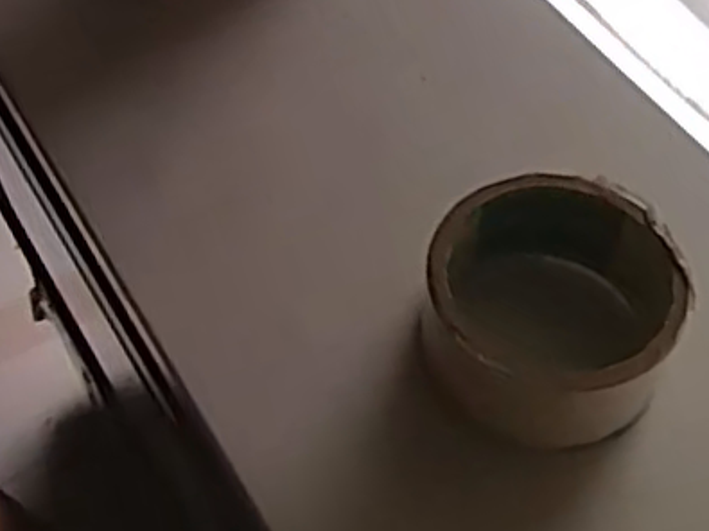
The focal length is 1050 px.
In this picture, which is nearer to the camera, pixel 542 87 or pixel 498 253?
pixel 498 253

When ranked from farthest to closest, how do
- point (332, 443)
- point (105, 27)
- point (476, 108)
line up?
point (105, 27), point (476, 108), point (332, 443)

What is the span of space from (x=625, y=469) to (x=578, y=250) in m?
0.081

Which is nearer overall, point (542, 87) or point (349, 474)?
point (349, 474)

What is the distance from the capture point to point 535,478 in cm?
36.3

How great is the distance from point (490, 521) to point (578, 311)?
9.1cm

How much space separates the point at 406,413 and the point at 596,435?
66mm

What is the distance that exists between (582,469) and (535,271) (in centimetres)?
7.7

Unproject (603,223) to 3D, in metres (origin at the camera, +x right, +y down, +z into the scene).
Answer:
(0.089, -0.015, 0.377)

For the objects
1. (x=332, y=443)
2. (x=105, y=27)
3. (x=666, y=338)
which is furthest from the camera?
(x=105, y=27)

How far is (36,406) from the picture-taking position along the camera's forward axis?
179.4 cm

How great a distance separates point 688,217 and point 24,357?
1.541 metres

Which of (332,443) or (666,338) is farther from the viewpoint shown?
(332,443)

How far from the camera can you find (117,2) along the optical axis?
494mm

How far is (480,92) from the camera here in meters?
0.443

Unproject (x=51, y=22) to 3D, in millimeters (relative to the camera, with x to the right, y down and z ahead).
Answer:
(-140, -112, 483)

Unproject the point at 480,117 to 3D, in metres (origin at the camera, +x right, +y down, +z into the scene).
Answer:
(0.052, -0.061, 0.435)

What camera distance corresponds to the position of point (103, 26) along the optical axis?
0.484m

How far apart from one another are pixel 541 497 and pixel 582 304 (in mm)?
80

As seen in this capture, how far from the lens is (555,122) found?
0.432 meters

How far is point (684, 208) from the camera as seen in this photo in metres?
0.427

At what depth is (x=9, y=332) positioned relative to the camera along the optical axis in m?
1.808

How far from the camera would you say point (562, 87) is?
1.452 ft
